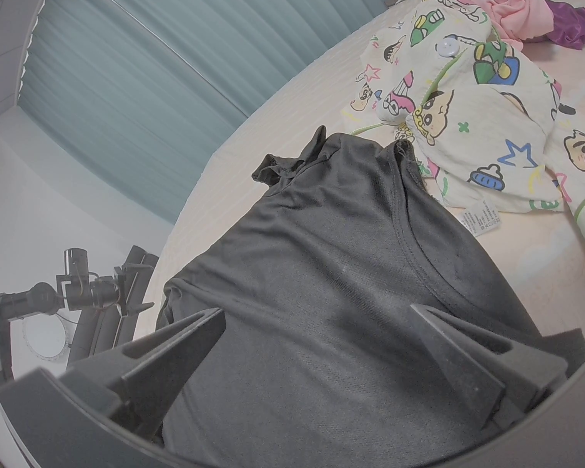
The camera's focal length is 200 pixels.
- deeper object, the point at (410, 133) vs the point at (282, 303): The point at (282, 303).
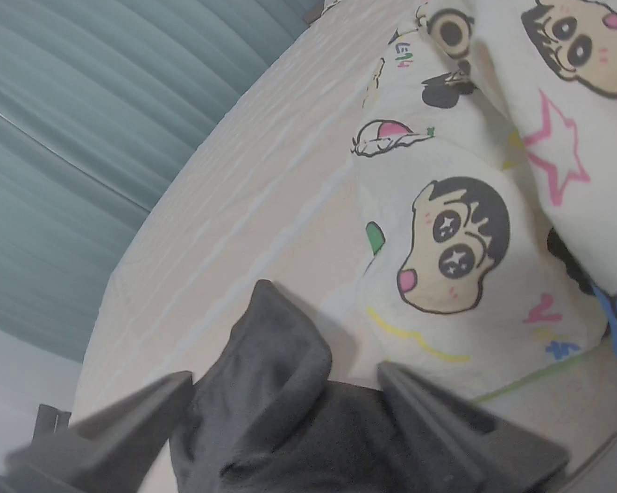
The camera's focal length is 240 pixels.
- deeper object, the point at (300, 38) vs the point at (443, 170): The point at (300, 38).
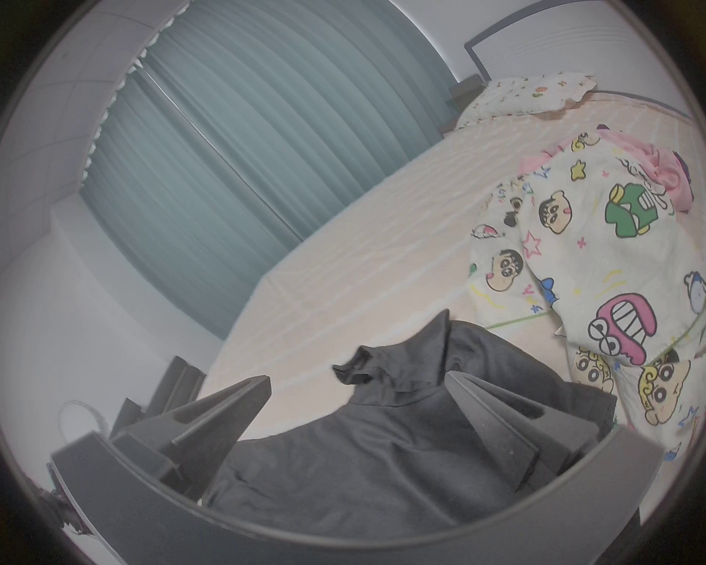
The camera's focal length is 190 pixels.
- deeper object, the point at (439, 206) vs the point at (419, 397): The point at (439, 206).
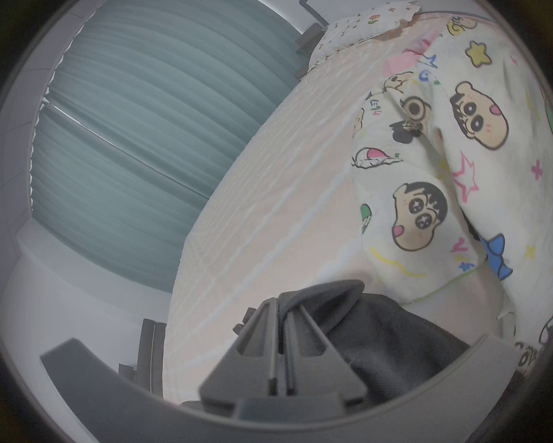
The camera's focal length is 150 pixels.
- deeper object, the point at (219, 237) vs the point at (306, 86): The point at (306, 86).
